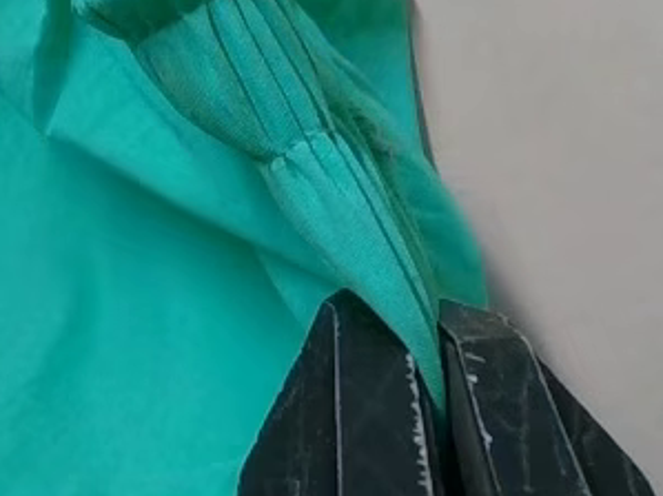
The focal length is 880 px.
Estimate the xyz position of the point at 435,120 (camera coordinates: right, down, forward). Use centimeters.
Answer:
(2.4, -2.9, 20.0)

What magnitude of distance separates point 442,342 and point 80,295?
12.4cm

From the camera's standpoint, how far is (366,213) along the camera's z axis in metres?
0.083

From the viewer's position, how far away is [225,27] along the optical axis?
3.58 inches

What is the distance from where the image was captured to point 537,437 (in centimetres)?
6.6

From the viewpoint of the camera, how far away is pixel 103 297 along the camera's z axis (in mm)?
182

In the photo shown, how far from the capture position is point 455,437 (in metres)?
0.069

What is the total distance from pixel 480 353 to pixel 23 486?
120mm

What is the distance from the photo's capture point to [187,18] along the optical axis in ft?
0.299

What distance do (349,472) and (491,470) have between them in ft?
0.034

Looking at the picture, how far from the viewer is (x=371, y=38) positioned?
19.1 cm

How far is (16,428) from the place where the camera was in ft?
0.559

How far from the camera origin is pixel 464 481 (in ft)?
0.216

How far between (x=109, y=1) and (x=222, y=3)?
0.011 m

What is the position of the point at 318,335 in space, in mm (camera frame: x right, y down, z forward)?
(-1, 8, 76)

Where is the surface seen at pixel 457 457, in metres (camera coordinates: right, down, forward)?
(0.010, 0.016, 0.067)

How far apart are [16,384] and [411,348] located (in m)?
0.125
